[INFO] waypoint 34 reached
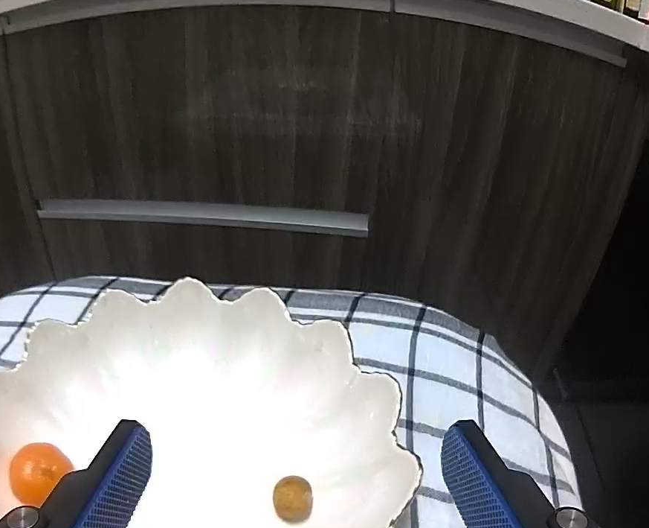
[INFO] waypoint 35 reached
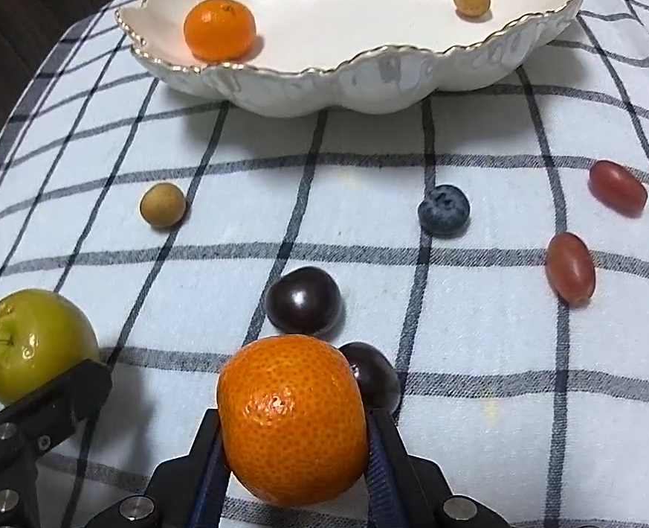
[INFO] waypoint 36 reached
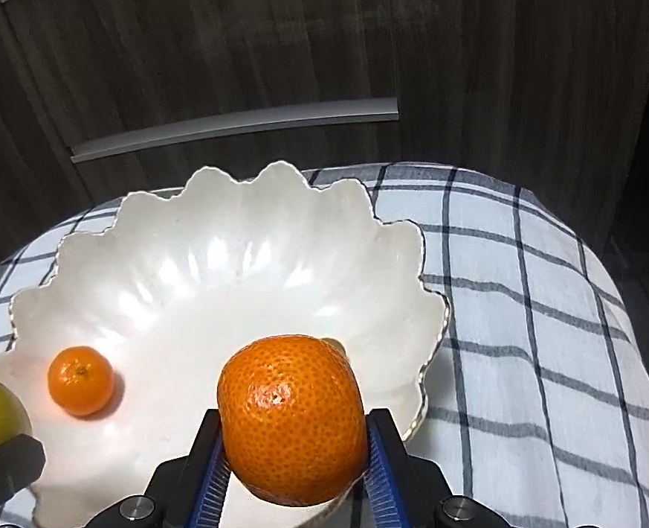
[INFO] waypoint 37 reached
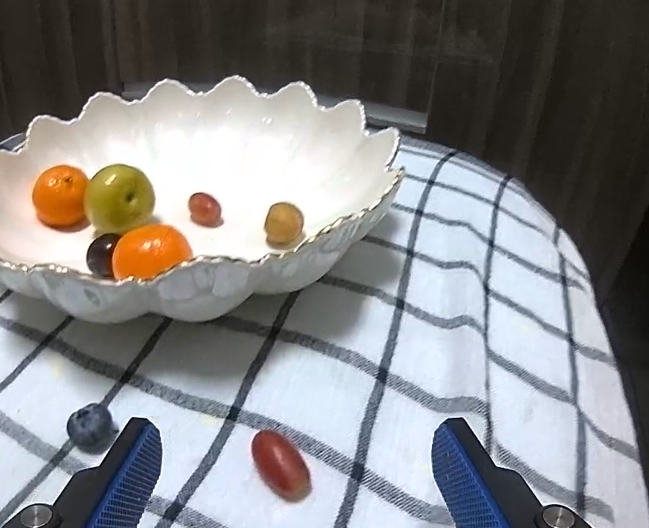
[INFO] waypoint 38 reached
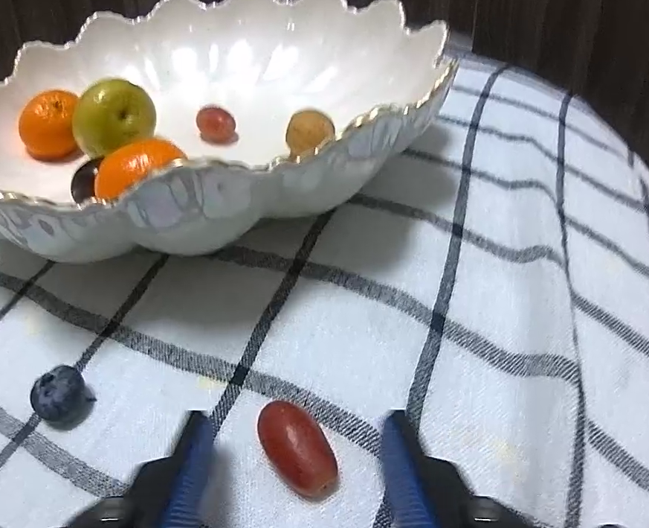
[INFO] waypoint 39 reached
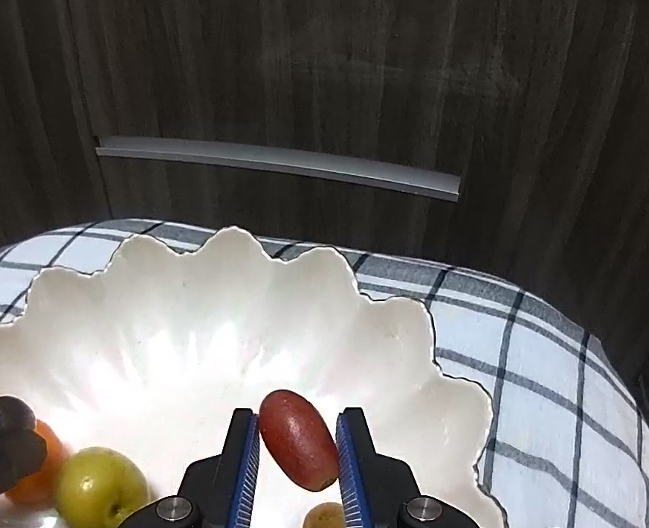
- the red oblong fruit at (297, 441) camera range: 11 centimeters
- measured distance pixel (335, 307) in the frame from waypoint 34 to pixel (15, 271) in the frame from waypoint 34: 74 centimeters
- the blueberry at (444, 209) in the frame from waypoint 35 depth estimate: 18 centimeters
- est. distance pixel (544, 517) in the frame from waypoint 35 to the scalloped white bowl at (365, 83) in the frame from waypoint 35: 17 centimeters
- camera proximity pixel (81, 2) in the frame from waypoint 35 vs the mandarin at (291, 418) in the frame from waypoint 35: the mandarin at (291, 418) in the frame from waypoint 35
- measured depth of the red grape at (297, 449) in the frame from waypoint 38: 12 centimeters
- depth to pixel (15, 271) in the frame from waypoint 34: 79 centimeters
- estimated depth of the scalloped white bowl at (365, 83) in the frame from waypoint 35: 17 centimeters
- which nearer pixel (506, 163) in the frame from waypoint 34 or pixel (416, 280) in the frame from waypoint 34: pixel (506, 163) in the frame from waypoint 34
